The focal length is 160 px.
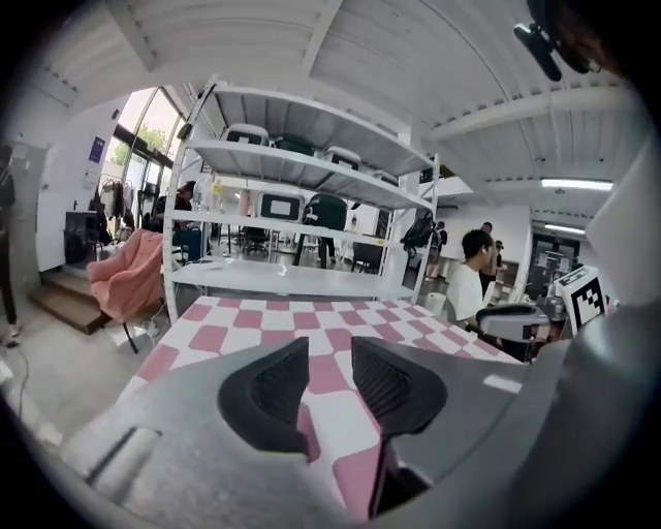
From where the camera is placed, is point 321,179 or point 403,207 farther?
point 403,207

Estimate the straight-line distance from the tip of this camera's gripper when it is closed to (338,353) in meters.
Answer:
0.224

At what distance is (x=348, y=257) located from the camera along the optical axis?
16.129 ft

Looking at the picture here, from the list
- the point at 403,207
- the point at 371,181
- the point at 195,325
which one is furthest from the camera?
the point at 403,207

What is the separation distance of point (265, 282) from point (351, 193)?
1.134 metres

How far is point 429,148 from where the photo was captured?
1.853 m

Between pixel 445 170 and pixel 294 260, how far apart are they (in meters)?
4.611

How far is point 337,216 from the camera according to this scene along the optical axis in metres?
1.080

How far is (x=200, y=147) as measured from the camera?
609 mm

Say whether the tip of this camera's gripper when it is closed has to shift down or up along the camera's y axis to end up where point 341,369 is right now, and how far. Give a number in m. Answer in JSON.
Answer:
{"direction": "down", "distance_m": 0.143}

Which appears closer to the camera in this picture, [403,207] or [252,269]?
[252,269]

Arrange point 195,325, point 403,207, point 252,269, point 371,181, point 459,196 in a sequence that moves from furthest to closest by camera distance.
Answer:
point 459,196 > point 403,207 > point 252,269 > point 371,181 > point 195,325

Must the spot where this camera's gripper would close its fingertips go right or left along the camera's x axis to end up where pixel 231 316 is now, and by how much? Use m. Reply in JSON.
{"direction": "left", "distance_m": 0.248}

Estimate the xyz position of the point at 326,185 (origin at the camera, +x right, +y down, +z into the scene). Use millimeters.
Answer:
(-17, -673, 1297)

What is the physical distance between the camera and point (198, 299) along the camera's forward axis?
36.7cm

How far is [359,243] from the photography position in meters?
2.278

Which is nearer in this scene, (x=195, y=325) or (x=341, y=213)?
(x=195, y=325)

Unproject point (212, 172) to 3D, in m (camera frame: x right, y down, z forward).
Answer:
(-1.029, -0.791, 1.073)

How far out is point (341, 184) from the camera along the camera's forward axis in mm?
1207

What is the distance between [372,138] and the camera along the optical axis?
104.7 cm

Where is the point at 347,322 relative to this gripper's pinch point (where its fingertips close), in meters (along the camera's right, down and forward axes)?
(0.044, 0.117, 0.302)

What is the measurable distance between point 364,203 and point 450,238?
13.152ft

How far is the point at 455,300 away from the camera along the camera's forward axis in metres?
0.823

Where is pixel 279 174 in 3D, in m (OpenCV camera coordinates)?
(-0.400, -0.708, 1.135)

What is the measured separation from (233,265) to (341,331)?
3.638 ft

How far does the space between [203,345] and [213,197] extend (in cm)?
88.5

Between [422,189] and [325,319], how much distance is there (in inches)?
199.79
